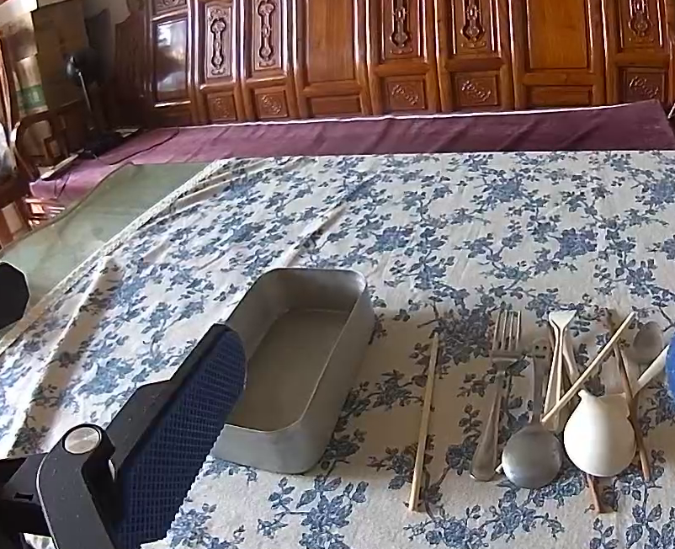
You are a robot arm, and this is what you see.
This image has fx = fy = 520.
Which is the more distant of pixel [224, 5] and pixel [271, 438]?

pixel [224, 5]

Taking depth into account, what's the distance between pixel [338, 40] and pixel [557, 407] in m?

1.43 meters

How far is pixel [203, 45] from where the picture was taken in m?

1.76 meters

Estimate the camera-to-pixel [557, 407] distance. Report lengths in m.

0.37 meters

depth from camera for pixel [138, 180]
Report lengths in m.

1.08 meters

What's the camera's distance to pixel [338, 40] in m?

1.52 meters

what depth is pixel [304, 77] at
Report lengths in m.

1.61 meters

